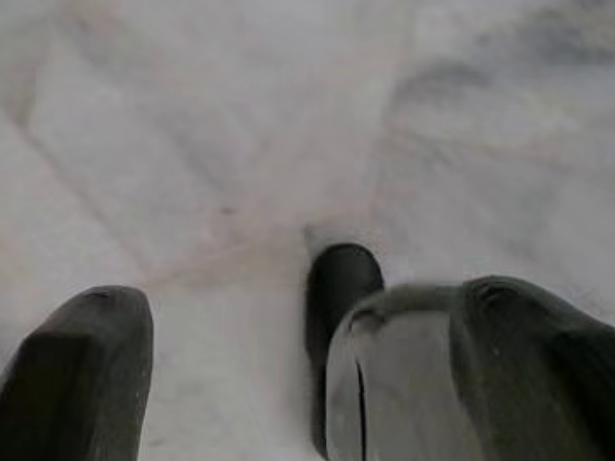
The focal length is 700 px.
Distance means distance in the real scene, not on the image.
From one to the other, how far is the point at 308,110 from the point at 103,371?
60.0cm

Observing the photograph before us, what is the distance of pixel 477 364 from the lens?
0.312ft

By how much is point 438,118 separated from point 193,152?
23.0cm

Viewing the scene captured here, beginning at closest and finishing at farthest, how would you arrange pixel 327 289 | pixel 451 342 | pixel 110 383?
pixel 110 383 < pixel 451 342 < pixel 327 289

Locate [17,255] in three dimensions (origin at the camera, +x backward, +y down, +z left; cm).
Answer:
(-64.1, 2.3, 27.6)

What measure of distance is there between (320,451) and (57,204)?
34.3 centimetres

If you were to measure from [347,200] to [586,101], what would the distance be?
241 mm

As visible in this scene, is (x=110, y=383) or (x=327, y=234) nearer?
(x=110, y=383)

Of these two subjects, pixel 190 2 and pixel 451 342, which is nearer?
pixel 451 342

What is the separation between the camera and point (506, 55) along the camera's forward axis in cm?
66.9

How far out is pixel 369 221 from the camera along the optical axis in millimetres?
651

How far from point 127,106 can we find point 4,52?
0.133m

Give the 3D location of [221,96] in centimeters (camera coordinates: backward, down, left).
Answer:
(-65.5, -12.7, 8.2)

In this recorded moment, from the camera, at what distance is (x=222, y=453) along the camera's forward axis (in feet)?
2.104

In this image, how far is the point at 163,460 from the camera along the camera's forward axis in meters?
0.637

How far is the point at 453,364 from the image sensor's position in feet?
0.352

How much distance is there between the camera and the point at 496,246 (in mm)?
655

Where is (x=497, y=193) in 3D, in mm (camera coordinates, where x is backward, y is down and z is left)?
(-658, -34, -175)

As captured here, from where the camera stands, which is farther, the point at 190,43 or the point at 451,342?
the point at 190,43

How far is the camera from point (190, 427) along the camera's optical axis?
2.099 feet

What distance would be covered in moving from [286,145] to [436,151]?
0.139 meters

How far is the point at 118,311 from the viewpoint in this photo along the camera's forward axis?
0.085 meters

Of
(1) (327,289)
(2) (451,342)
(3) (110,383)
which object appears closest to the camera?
(3) (110,383)
